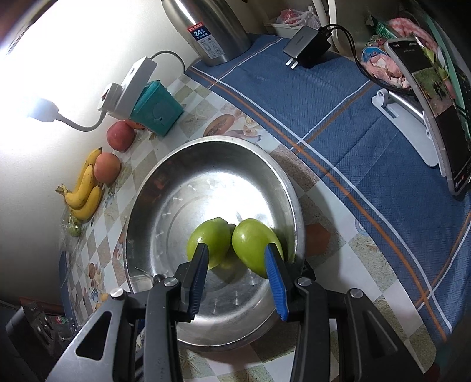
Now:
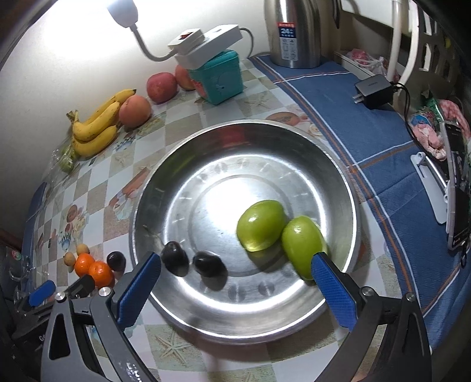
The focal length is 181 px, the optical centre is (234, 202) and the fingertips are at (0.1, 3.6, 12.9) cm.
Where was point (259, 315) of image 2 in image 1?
[236, 321]
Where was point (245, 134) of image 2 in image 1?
[184, 159]
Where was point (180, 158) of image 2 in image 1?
[144, 202]
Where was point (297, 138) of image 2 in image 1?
[223, 145]
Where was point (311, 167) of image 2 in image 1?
[247, 168]
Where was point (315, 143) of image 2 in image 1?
[239, 144]
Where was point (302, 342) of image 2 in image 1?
[285, 342]
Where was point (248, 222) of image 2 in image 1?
[197, 243]
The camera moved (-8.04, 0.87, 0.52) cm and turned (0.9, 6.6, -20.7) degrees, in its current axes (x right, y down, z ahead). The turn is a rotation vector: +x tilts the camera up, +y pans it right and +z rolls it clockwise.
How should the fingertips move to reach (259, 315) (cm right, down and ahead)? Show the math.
In image 1: (236, 321)
Lens distortion: too large to triangulate
Depth ≈ 13.9 cm
Right of the camera ≈ 2.3 cm
Down from the camera ≈ 10.2 cm
Offset = (right, down, depth) − fingertips = (2.3, 10.2, 13.9) − (0.1, 3.6, 12.9) = (2.2, 6.6, 1.0) cm
Between the fingers? no
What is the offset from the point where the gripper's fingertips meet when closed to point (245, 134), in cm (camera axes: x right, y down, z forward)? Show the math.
In image 1: (184, 159)
Lens distortion: small
With the camera's turn undone = (184, 159) rotated by (-0.9, -6.6, 20.7) degrees = (180, 141)
Parallax in x = 180 − 245 = -65 px
Pixels from centre = 180 − 234 = -54 px
Depth = (focal length × move right − pixels from centre × move ahead) ÷ parallax = (181 × (-8.04) − (-54) × 0.52) ÷ (-65) = (-1455.24 − (-28.08)) ÷ (-65) = -1427.16 ÷ (-65) = 22.0 cm
Right of the camera ≈ 1.4 cm
Down from the camera ≈ -8.8 cm
Offset = (right, down, depth) − fingertips = (1.4, -8.8, 22.0) − (0.1, 3.6, 12.9) = (1.3, -12.4, 9.1) cm
Between the fingers? no
